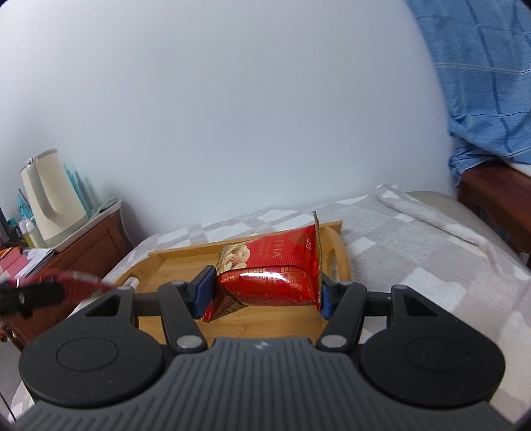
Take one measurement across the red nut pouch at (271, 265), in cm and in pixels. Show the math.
True size ≈ 5.6 cm
Edges: (217, 272), (320, 260)
Size in the image = sqrt((320 - 217)^2 + (272 - 260)^2) = 104 px
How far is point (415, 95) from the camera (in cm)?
44.6
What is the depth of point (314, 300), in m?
0.11
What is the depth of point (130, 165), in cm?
67.0
